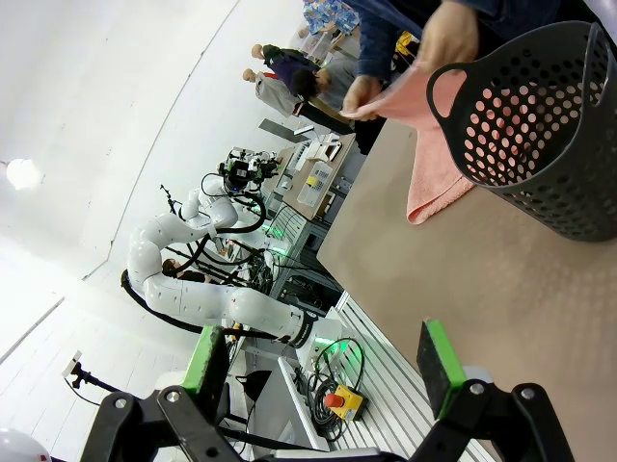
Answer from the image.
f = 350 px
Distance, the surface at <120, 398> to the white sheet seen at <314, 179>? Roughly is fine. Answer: 7 ft.
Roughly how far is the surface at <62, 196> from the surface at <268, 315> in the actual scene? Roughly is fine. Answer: 12 ft.
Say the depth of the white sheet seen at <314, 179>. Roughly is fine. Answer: 7 ft.
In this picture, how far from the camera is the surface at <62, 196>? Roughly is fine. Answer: 11 ft.
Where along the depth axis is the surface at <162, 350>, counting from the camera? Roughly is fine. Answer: 9 ft.
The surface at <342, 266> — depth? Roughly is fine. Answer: 3 ft.
